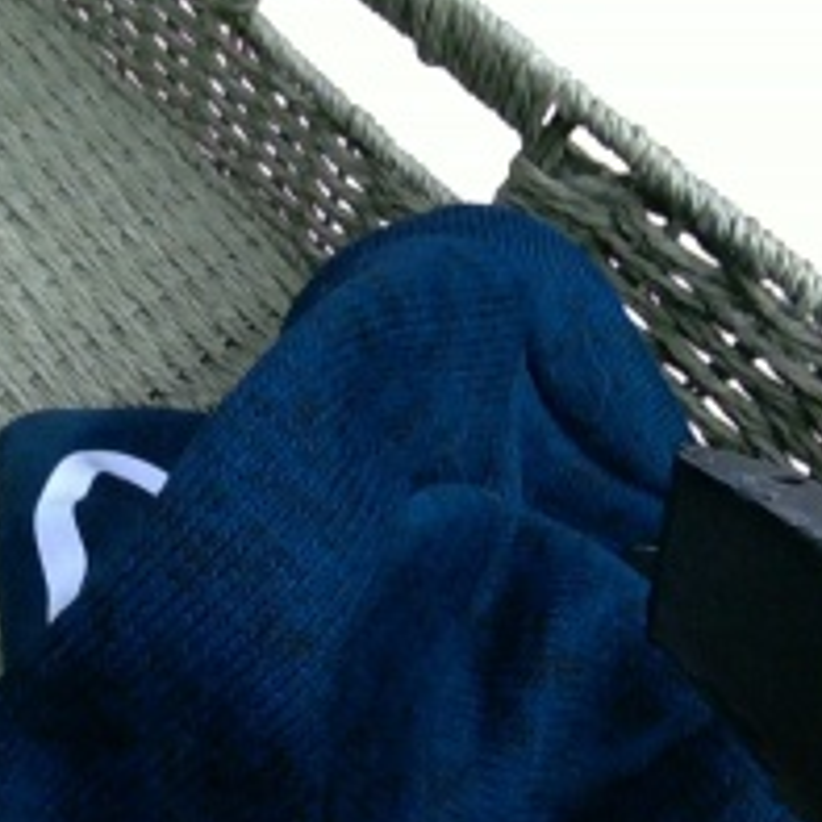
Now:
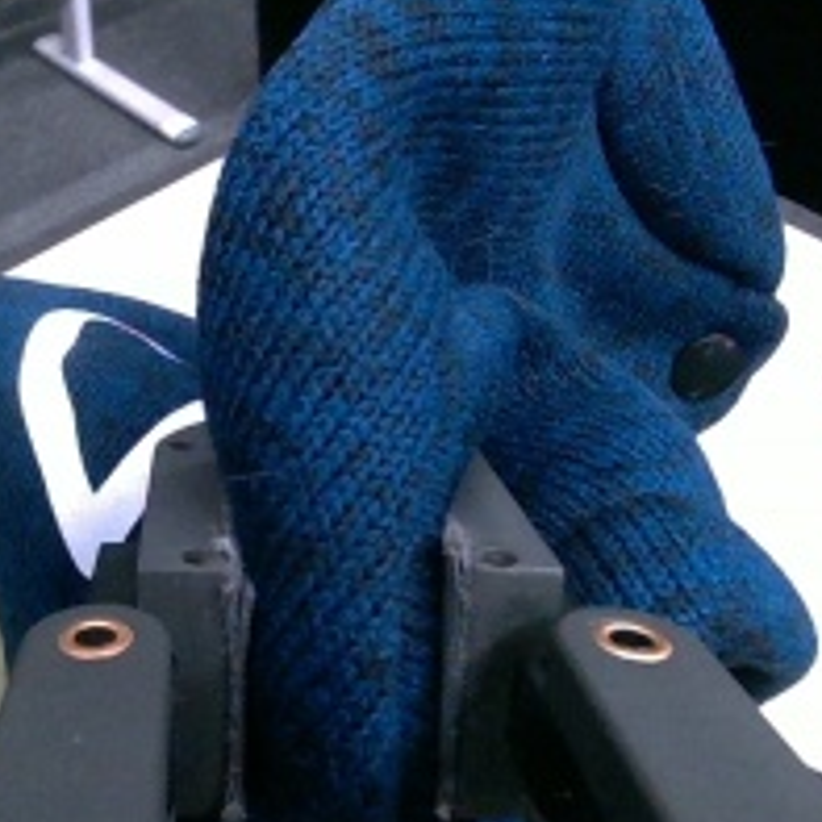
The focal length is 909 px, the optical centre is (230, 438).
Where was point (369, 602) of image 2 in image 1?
moved
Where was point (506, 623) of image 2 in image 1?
on the gripper
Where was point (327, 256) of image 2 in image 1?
moved
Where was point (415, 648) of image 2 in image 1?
moved
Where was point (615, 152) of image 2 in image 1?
moved
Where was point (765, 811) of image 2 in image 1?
on the gripper
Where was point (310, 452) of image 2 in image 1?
moved
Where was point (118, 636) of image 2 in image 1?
on the gripper
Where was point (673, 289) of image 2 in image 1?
moved
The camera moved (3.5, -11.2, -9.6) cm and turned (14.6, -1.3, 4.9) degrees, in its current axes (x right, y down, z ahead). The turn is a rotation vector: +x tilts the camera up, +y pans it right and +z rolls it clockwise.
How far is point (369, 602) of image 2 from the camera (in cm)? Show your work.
In image 1: it moved, so can't triangulate
Depth by eye ~ 7.9 cm
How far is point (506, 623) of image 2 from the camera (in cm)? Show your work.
In image 1: it moves with the camera, so can't triangulate
Depth by eye ~ 7.8 cm
